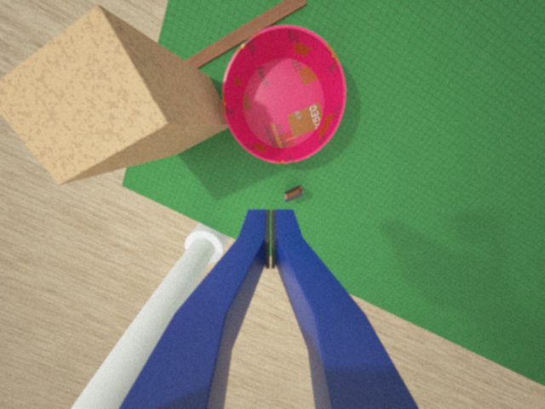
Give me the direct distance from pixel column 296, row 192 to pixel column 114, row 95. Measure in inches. About 11.8 in
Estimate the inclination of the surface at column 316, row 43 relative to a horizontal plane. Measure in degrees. About 84°
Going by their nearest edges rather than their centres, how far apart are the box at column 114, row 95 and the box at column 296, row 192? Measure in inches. About 6.7 in
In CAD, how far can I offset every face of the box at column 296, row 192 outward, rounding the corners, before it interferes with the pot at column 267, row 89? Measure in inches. About 2.6 in
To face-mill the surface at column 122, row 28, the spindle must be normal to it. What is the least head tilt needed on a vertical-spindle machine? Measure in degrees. About 90°
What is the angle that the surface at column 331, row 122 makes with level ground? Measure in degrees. About 81°
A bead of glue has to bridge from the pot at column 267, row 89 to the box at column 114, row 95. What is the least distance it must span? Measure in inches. About 0.4 in
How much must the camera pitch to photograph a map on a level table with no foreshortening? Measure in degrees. About 21°
